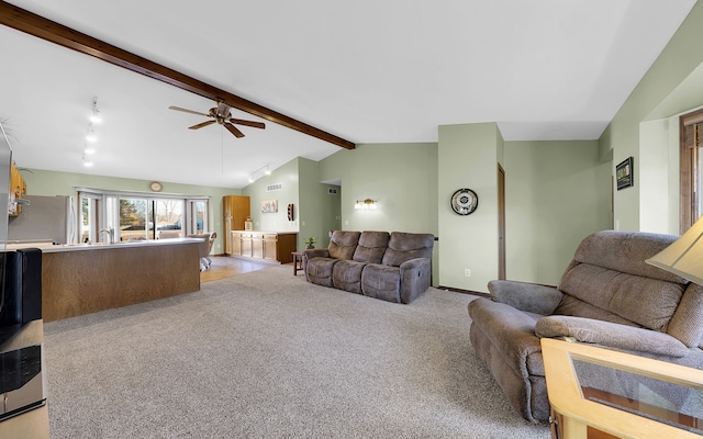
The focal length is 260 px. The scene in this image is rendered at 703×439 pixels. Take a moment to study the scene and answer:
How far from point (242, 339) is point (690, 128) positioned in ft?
14.8

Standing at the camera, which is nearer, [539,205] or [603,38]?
[603,38]

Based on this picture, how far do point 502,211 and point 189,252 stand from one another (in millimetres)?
5361

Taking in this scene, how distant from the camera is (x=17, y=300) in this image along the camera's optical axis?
1.55 m

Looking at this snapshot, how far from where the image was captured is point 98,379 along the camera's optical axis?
6.32ft

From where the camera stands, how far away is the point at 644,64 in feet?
7.41

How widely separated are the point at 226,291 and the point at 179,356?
213 centimetres

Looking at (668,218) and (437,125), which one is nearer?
(668,218)

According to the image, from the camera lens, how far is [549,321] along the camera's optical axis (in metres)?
1.40

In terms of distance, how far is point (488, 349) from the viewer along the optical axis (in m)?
1.88

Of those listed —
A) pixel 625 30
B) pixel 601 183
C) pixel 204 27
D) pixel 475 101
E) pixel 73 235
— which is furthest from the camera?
pixel 73 235

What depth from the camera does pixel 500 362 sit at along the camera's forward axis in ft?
5.49

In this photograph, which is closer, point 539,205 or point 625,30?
point 625,30

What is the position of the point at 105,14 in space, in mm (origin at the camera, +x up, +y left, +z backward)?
(1832, 2196, -2305)

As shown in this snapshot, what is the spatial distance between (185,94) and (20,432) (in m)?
4.20

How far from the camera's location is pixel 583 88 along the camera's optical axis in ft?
8.90

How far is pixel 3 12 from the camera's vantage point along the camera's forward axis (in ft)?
7.22

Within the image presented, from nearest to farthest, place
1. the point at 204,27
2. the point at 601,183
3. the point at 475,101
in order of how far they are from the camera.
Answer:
1. the point at 204,27
2. the point at 475,101
3. the point at 601,183

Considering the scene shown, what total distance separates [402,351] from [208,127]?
4989 millimetres

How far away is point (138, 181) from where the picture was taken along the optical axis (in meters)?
6.94

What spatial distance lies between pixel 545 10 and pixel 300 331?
3.42m

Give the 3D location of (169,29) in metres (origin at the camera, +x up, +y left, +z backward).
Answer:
(1.78, 1.70, -2.41)

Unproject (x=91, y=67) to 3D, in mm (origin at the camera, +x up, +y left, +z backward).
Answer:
(1783, 3044, -3020)
